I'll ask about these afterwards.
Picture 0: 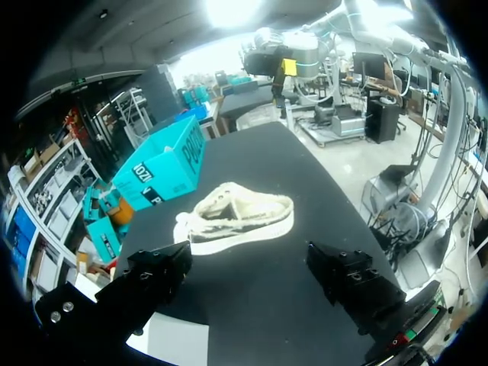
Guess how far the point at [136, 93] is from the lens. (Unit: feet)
The camera is 10.2 ft from the point at [136, 93].
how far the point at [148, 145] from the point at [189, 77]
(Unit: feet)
About 16.1 ft apart.
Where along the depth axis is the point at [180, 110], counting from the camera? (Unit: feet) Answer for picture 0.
It's 5.1 ft away.
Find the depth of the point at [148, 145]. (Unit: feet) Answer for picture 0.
Estimated at 2.3 ft.
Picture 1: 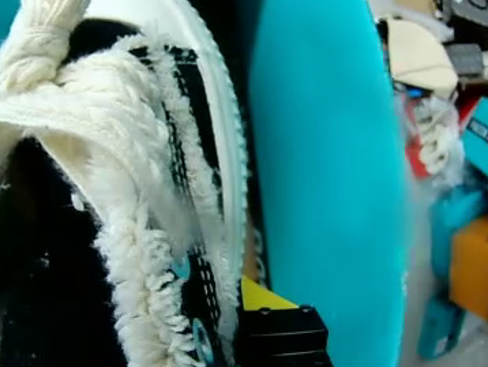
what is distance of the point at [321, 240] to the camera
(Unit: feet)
Around 0.4 ft.
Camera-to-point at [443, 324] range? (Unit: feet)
Maybe 3.5 ft.
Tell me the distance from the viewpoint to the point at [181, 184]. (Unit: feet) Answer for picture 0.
That's 1.5 ft.
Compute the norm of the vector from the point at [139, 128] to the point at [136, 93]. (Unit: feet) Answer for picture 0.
They're about 3.5 ft apart.
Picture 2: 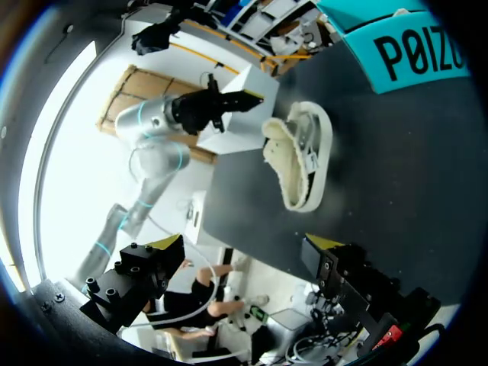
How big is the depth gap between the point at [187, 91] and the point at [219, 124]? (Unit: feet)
It's 3.8 ft farther away.
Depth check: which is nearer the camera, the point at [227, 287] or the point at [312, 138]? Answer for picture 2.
The point at [312, 138] is the nearer one.
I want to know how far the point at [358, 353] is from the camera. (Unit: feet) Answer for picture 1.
Somewhere near 0.4 ft.
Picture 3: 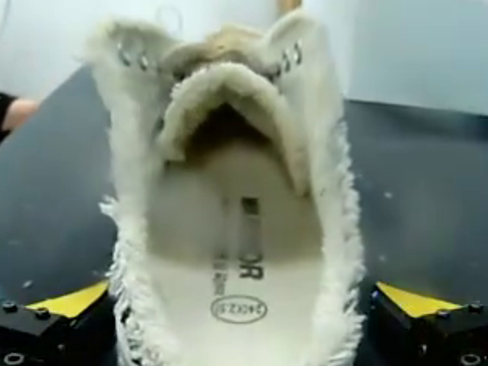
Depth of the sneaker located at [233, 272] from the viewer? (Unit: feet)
0.4 ft or so.
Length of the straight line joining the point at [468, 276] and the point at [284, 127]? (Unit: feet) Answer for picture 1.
Just about 3.9 ft.
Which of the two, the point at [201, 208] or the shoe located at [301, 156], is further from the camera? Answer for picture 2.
The point at [201, 208] lies farther out.
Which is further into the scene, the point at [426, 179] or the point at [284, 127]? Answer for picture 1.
The farther one is the point at [426, 179].
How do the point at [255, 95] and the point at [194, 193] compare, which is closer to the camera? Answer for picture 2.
That's the point at [255, 95].
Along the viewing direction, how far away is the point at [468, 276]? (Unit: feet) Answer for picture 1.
Somewhere near 2.8 ft.
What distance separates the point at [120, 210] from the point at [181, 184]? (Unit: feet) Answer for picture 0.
Roughly 4.3 ft in a straight line.
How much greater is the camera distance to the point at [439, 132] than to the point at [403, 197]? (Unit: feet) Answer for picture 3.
Looks like 0.3 ft.
